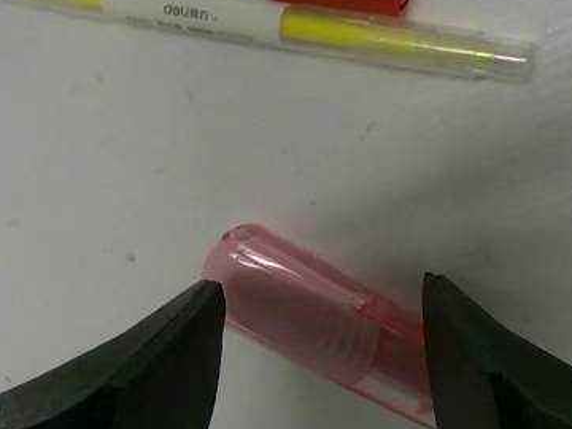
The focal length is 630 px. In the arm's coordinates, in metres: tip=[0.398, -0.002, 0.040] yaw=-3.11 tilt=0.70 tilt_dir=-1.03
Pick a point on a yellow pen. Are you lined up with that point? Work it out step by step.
Yellow pen: at (231, 18)
Where the gripper would land if lowered straight down: (328, 285)
Offset right in the image ≈ -0.022 m
Offset up in the image ≈ 0.062 m
Image right, in the arm's axes = (cos(yaw), sin(yaw)) = (cos(-3.11), sin(-3.11)) = (-1.000, -0.032)
Image up, in the arm's axes = (-sin(yaw), cos(yaw)) = (0.032, -1.000)
Move = offset right * image right + offset up * image up = -0.022 * (-1.000, -0.032) + 0.062 * (0.032, -1.000) = (0.024, -0.061) m
New position = tip + move = (0.398, -0.002) + (0.024, -0.061) = (0.422, -0.063) m
Distance to move = sqrt(0.024^2 + (-0.061)^2) = 0.066 m
Lined up (within 0.02 m)? 0.066 >= 0.02, so no
